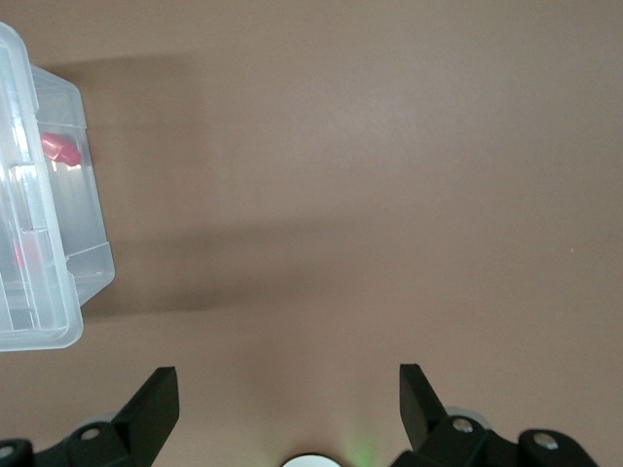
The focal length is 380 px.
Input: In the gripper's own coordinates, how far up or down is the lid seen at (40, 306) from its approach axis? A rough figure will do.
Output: 0.06 metres down
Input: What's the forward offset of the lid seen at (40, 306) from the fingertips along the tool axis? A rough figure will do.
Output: 0.30 metres
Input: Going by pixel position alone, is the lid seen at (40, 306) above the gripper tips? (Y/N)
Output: Y
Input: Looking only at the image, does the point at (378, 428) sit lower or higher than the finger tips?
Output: lower
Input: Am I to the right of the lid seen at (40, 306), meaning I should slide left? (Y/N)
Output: Y
